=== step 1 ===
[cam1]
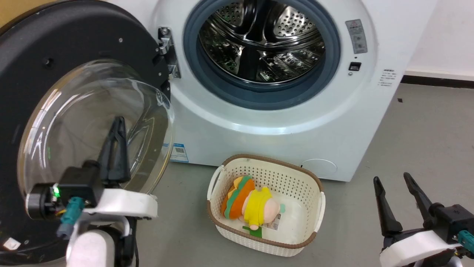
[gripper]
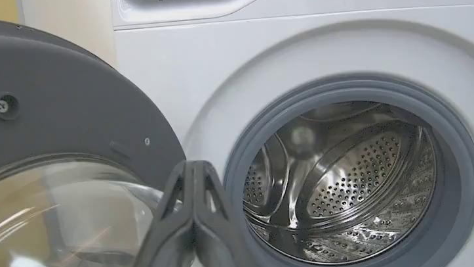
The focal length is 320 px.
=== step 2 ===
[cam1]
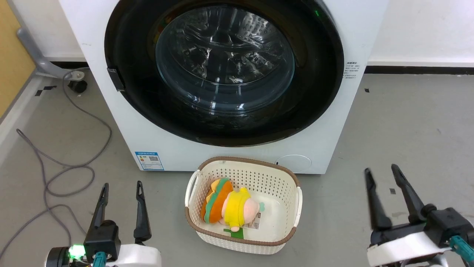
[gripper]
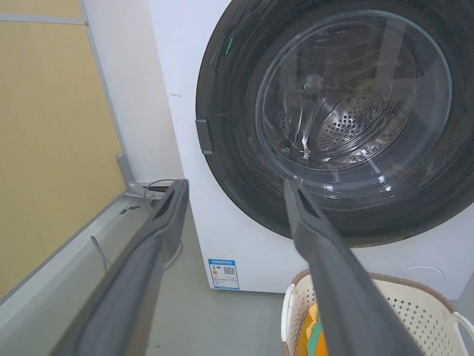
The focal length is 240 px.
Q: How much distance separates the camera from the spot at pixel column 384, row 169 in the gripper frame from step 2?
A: Roughly 44.6 centimetres.
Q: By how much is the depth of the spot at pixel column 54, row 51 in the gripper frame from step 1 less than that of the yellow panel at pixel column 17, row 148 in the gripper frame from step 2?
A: 46.6 centimetres.
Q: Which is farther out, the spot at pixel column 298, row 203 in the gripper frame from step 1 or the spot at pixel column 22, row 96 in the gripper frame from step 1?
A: The spot at pixel column 298, row 203 in the gripper frame from step 1.
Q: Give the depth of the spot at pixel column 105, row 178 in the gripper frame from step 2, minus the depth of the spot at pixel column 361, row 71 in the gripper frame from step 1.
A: 61.2 centimetres.
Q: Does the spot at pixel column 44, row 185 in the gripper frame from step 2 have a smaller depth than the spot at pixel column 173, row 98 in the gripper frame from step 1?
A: No.
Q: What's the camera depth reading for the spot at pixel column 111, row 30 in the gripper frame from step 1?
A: Roughly 41.6 centimetres.
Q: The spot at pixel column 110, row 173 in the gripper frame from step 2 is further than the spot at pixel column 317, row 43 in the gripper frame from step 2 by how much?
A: Roughly 68.2 centimetres.
